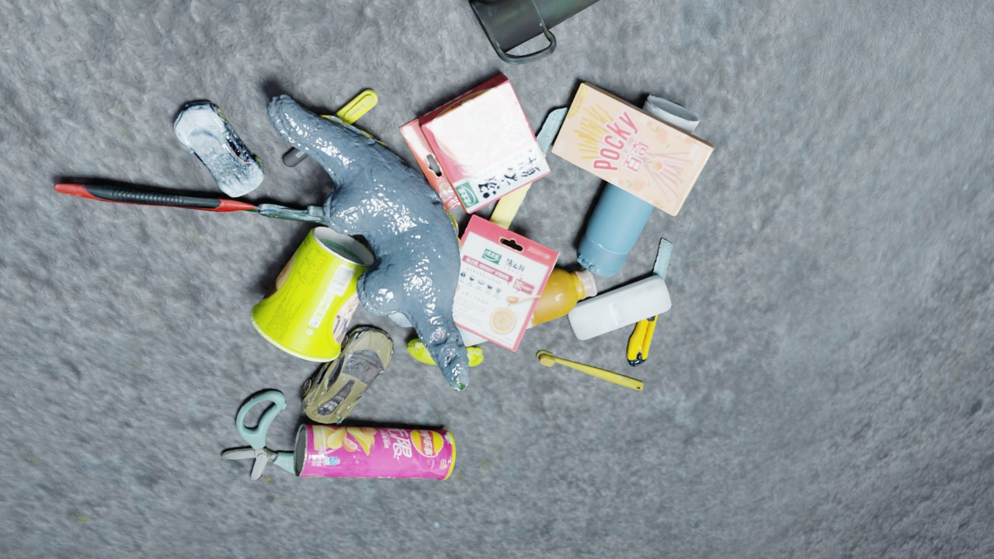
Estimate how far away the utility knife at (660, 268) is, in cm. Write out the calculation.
Edges: (667, 240), (633, 366)
Physical span across the view ~ 18.0 cm
Span in pixels = sqrt((667 - 633)**2 + (366 - 240)**2) = 131 px
Focal length ~ 710 px
Depth = focal length * physical span / span in pixels = 710 * 18.0 / 131 = 97.6 cm
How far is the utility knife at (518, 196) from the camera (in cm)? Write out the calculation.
Edges: (563, 107), (497, 225)
Physical span across the view ~ 15.7 cm
Span in pixels = sqrt((563 - 497)**2 + (225 - 107)**2) = 135 px
Depth = focal length * physical span / span in pixels = 710 * 15.7 / 135 = 82.6 cm
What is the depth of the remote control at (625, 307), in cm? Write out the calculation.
Edges: (570, 325), (668, 290)
Physical span across the view ~ 13.9 cm
Span in pixels = sqrt((668 - 570)**2 + (325 - 290)**2) = 104 px
Depth = focal length * physical span / span in pixels = 710 * 13.9 / 104 = 94.9 cm
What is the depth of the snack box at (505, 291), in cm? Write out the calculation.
Edges: (513, 232), (463, 343)
Physical span across the view ~ 14.3 cm
Span in pixels = sqrt((513 - 463)**2 + (343 - 232)**2) = 122 px
Depth = focal length * physical span / span in pixels = 710 * 14.3 / 122 = 83.2 cm
